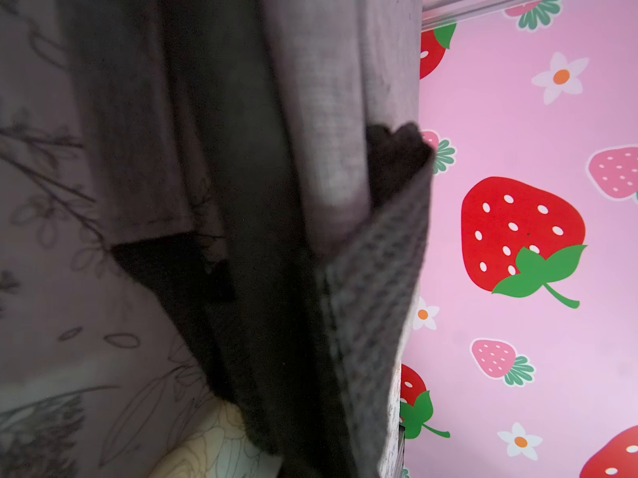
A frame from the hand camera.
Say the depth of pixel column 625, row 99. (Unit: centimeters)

around 35.0 cm

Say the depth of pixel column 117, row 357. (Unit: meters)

around 0.067 m

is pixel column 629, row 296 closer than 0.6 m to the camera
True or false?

true

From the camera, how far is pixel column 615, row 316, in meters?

around 0.367 m

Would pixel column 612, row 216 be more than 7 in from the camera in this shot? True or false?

true

